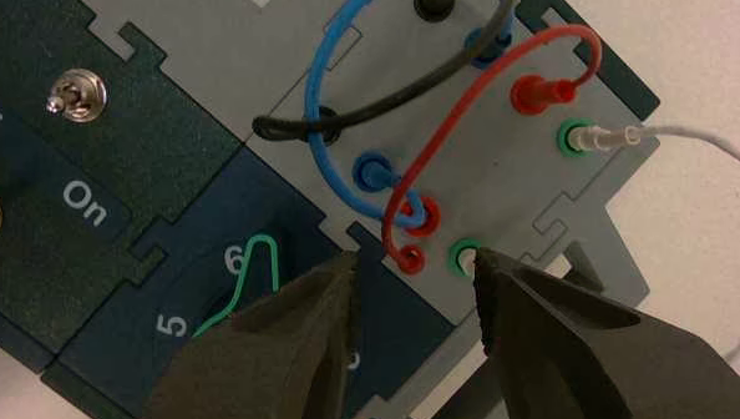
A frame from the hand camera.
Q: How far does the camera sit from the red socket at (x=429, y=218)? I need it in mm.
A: 186mm
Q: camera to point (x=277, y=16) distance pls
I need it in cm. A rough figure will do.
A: 17cm
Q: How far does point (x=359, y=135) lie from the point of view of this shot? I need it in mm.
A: 181mm
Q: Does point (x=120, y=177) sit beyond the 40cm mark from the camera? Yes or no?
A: no
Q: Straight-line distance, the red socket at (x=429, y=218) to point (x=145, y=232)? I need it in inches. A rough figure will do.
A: 4in
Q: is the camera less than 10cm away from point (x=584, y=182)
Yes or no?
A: no
